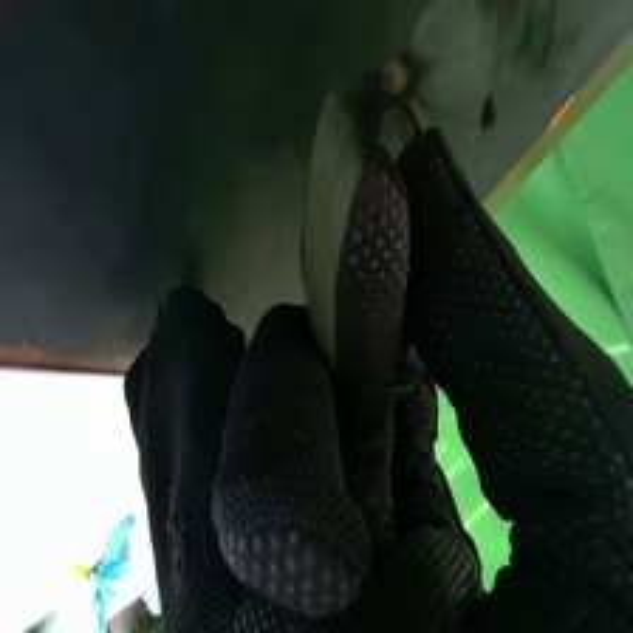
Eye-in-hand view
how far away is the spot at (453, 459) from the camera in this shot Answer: 1.107 meters
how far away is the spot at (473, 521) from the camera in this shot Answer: 1.078 meters
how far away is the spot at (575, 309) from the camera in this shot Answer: 1.016 meters
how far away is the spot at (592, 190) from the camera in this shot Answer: 1.034 meters
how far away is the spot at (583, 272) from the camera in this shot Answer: 1.021 meters
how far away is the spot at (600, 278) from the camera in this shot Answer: 1.014 meters
